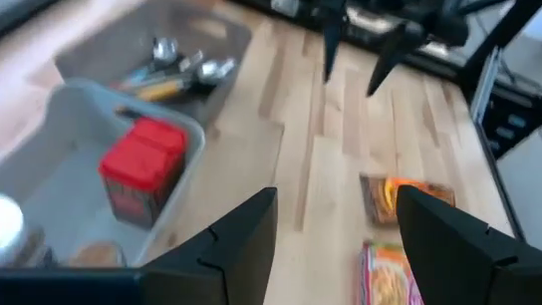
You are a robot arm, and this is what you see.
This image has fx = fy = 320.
Query: Say how far the tool tip is from the grey bin at (46,174). Tell me briefly.
Result: The gap from the gripper tips to the grey bin at (46,174) is around 323 mm.
